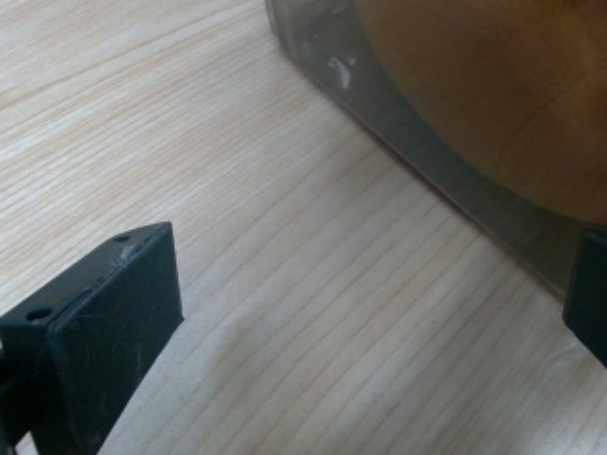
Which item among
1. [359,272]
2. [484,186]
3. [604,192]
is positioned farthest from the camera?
[359,272]

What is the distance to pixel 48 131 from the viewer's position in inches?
5.85

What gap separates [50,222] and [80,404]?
88 mm

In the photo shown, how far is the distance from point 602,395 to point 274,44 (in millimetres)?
164

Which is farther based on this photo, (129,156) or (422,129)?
(129,156)

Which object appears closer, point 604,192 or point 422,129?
point 604,192

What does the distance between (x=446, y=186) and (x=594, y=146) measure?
0.190ft

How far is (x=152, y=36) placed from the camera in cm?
16.8

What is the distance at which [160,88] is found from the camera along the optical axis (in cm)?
15.6

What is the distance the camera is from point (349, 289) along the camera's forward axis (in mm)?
123

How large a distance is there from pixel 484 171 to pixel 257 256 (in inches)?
2.74

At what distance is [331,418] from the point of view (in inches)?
4.25

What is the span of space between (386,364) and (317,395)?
0.021 metres

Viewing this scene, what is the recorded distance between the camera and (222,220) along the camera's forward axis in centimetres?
13.3

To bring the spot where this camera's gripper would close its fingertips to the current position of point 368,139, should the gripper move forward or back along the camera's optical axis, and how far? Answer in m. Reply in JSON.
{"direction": "forward", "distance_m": 0.034}

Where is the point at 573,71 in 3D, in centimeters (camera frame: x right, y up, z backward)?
(4.8, 2.8, -6.9)

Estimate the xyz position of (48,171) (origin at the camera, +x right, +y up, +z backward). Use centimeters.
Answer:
(-8.4, 1.9, -14.1)

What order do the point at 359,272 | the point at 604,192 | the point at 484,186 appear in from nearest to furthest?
1. the point at 604,192
2. the point at 484,186
3. the point at 359,272

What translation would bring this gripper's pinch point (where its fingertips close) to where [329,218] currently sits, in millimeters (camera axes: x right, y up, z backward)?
(-10, 9, -21)

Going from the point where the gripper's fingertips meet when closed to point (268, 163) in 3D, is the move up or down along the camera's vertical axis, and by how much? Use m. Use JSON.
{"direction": "up", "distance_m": 0.028}

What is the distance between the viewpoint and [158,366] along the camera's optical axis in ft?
0.376

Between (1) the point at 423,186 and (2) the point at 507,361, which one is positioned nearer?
(2) the point at 507,361

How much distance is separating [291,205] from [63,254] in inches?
2.77

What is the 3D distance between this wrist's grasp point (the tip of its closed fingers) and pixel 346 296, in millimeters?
18

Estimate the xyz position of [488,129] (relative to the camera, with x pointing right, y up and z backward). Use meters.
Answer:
(0.043, 0.022, -0.091)

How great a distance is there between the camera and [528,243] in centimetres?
10.9

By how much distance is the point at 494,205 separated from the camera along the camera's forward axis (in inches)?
4.32
